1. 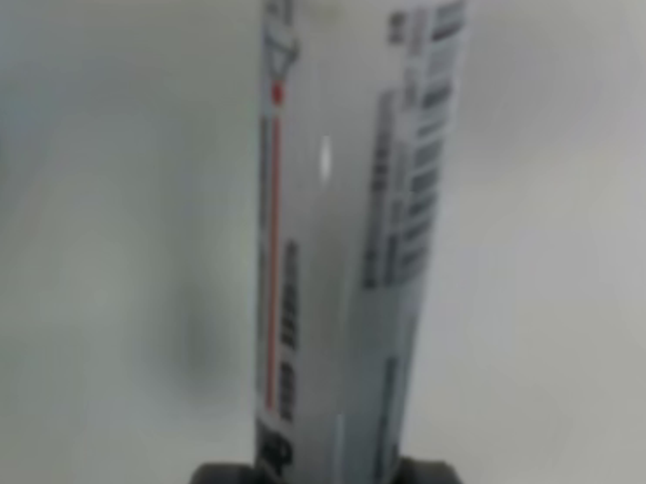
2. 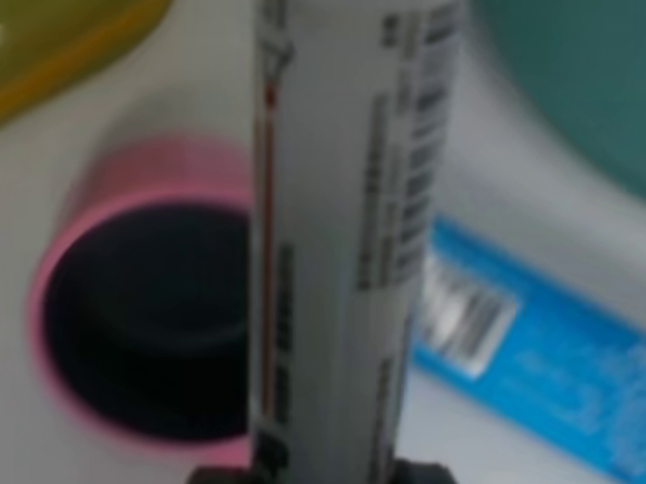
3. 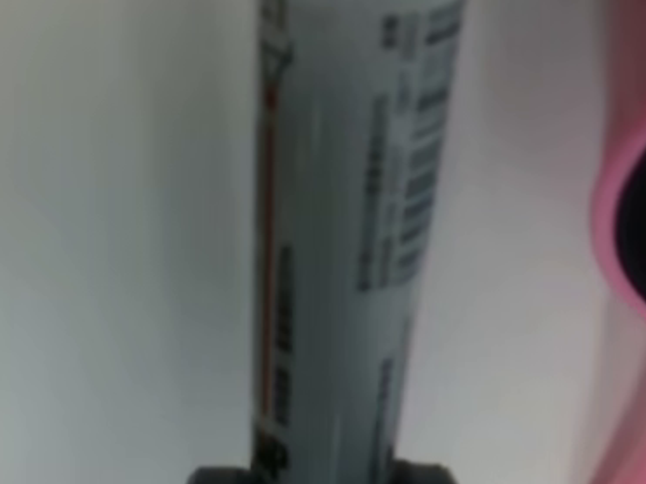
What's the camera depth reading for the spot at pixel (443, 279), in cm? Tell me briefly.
24.4cm, roughly.
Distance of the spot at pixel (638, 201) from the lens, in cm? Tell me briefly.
Depth: 21.2cm.
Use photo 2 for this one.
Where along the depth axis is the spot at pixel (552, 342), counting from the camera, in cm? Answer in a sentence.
The depth is 33.1cm.
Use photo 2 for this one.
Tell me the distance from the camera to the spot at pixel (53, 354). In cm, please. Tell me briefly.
29.5cm from the camera.
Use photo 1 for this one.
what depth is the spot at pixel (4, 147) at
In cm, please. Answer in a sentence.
Its depth is about 22.2cm.
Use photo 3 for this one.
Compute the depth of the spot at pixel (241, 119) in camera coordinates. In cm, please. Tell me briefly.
Around 23.0cm.
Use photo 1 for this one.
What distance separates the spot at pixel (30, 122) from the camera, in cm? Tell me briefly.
Depth: 21.9cm.
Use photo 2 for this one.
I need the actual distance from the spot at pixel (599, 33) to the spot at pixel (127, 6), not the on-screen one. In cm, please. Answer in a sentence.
They're about 15.5cm apart.
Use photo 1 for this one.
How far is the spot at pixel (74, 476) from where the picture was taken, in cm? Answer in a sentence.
The depth is 24.6cm.
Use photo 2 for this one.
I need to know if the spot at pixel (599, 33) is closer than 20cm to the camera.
no
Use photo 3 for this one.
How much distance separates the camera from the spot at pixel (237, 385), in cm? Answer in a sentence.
The spot at pixel (237, 385) sits about 25.1cm away.
